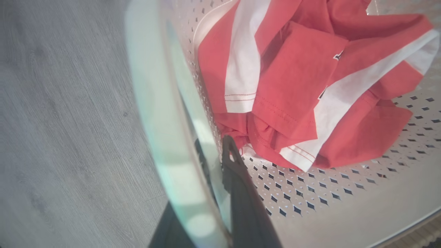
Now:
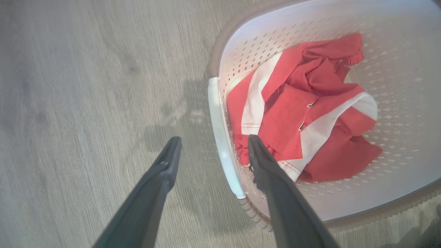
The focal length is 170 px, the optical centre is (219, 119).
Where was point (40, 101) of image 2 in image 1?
[35, 38]
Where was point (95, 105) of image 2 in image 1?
[82, 33]
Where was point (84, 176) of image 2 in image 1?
[85, 95]
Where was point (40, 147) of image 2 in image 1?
[43, 76]
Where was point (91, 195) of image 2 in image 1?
[94, 109]
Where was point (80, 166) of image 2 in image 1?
[80, 87]
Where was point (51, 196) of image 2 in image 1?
[62, 116]
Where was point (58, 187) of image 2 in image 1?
[66, 107]
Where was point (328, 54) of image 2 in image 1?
out of view
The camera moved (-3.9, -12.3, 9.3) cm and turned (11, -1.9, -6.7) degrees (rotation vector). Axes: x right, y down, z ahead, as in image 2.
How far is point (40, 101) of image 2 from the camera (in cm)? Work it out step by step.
In image 1: (35, 38)
Lens distortion: too large to triangulate
Estimated depth ≈ 30.8 cm
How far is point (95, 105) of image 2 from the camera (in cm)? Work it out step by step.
In image 1: (82, 33)
Lens distortion: too large to triangulate
Estimated depth ≈ 31.0 cm
